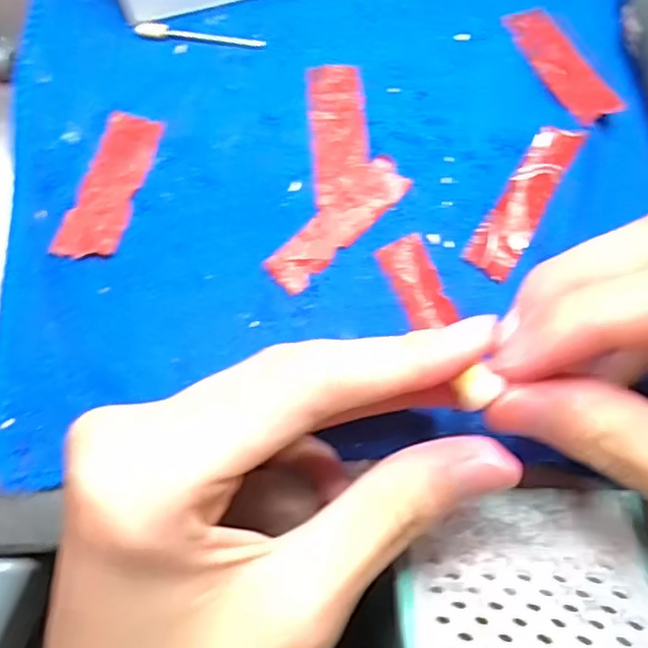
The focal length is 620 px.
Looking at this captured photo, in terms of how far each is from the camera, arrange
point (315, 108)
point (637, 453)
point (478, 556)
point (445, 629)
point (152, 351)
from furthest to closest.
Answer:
1. point (315, 108)
2. point (152, 351)
3. point (478, 556)
4. point (445, 629)
5. point (637, 453)

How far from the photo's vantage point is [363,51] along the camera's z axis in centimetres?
23.8

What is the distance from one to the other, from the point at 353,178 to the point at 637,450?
0.13m

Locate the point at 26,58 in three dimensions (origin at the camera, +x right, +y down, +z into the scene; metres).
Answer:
(-0.111, -0.099, 0.230)

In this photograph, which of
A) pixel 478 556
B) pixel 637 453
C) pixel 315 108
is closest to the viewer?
pixel 637 453

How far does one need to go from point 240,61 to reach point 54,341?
0.13 metres

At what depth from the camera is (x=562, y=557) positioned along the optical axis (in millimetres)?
182

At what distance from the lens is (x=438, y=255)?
0.22 meters

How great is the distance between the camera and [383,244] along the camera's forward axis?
21.7 cm

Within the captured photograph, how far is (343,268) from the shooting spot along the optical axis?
0.21m

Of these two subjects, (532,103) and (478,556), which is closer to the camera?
(478,556)

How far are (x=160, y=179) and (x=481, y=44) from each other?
0.435 feet

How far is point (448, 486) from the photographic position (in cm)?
14.2

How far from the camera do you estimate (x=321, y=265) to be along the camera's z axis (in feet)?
0.70

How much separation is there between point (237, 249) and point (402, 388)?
0.10 meters

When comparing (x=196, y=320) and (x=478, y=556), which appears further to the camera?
(x=196, y=320)

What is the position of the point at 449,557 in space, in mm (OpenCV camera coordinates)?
(37, 69, 184)

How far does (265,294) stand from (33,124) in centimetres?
10.6

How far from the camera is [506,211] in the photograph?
21.7 cm

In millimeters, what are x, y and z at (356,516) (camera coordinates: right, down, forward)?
(8, 46, 147)

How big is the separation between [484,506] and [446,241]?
89mm

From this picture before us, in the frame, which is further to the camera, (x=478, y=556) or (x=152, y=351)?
(x=152, y=351)

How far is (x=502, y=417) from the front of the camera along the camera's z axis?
0.15 metres
